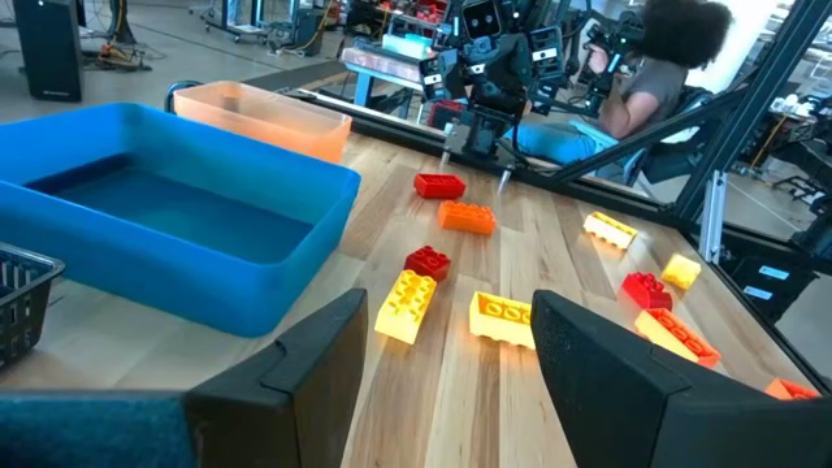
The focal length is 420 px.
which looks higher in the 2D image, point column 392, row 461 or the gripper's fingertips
The gripper's fingertips.
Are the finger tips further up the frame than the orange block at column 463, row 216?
No.
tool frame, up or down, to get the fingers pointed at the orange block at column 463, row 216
Down.
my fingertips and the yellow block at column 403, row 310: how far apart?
211 mm.
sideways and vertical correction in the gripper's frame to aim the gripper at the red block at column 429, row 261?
Left by 1 mm, then down by 97 mm.
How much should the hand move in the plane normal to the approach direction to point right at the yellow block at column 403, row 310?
Left by 22 mm, then down by 104 mm.
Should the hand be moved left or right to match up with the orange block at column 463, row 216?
Right.
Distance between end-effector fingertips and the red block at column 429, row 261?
276 mm.
